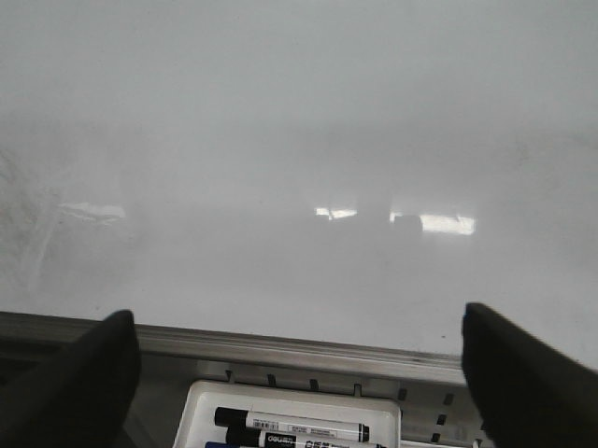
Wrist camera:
I need the distance from the fingertips to the black marker at (x=225, y=417). (in cm) Digits only. 36.0
